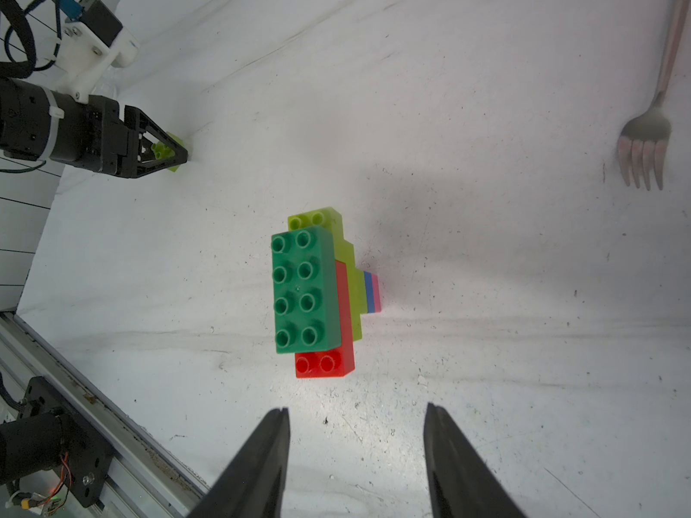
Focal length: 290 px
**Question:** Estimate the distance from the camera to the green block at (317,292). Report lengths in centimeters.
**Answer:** 15.9

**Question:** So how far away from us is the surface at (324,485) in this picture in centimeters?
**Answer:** 26.0

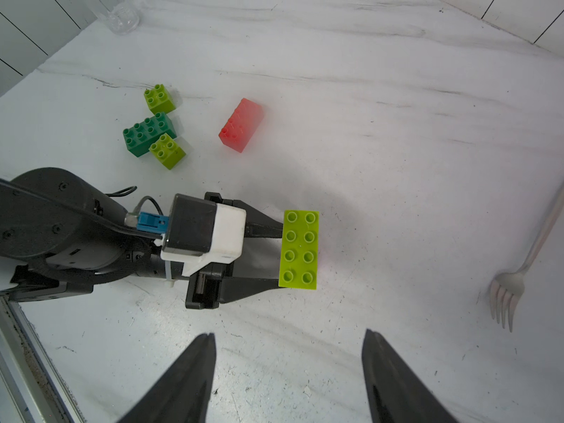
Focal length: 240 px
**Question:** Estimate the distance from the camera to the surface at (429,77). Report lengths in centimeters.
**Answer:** 33.2

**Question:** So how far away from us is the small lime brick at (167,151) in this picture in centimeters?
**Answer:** 32.5

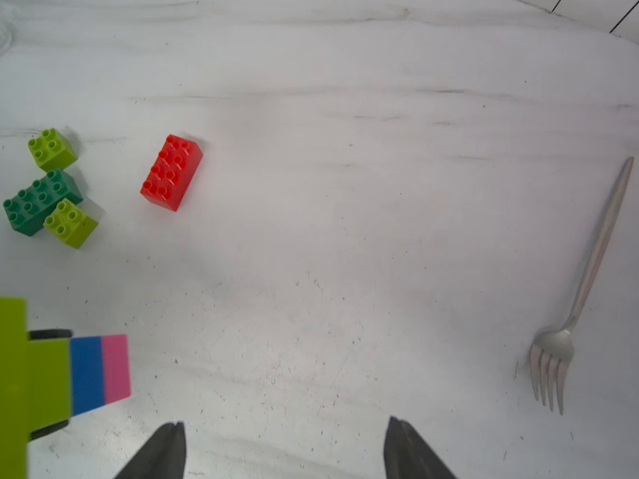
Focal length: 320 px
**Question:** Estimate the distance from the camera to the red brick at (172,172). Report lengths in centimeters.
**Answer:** 29.4

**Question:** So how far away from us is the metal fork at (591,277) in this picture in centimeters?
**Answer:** 29.0

